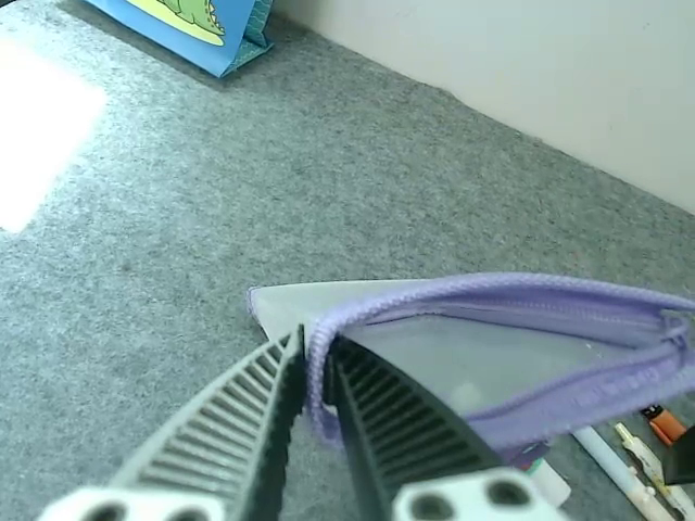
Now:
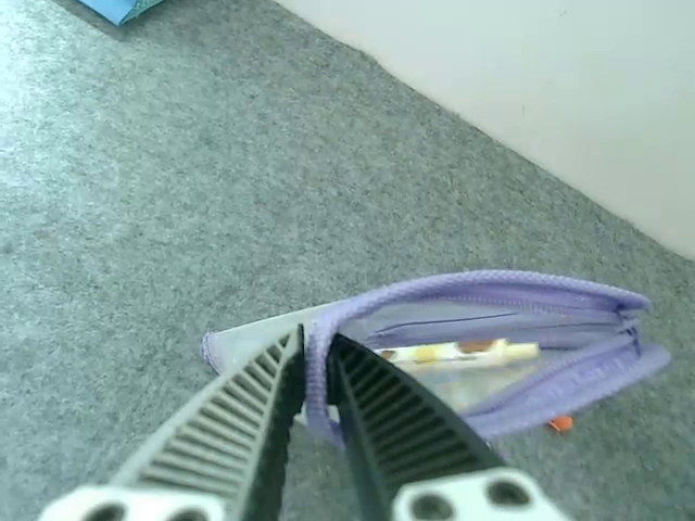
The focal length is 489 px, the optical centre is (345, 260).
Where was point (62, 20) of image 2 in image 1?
[172, 77]
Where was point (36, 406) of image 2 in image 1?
[149, 409]
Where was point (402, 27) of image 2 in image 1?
[478, 60]
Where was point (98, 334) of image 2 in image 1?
[205, 344]
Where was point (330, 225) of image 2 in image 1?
[420, 244]
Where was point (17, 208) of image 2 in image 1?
[135, 232]
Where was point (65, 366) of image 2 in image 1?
[176, 372]
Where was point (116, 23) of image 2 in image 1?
[218, 76]
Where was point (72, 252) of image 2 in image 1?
[181, 269]
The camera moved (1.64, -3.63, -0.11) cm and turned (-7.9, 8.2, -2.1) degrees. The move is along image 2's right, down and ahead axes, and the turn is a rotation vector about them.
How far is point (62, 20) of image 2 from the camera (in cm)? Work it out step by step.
Match in image 1: (172, 77)
Lens distortion: small
Without the rotation = (172, 77) rotated by (7.9, -8.2, 2.1) degrees = (82, -29)
Parallax in y = -29 − 20 = -49 px
Pixels from centre = -29 − 260 = -289 px
Depth = (focal length × move down − pixels from centre × move ahead) / parallax = (489 × (-3.63) − (-289) × (-0.11)) / (-49) = (-1775.07 − 31.79) / (-49) = -1806.86 / (-49) = 36.9 cm
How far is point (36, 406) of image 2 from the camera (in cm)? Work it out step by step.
Match in image 1: (149, 409)
Lens distortion: small
Without the rotation = (149, 409) rotated by (7.9, -8.2, 2.1) degrees = (66, 337)
Parallax in y = 337 − 406 = -69 px
Pixels from centre = 337 − 260 = 77 px
Depth = (focal length × move down − pixels from centre × move ahead) / parallax = (489 × (-3.63) − 77 × (-0.11)) / (-69) = (-1775.07 − (-8.47)) / (-69) = -1766.6 / (-69) = 25.6 cm
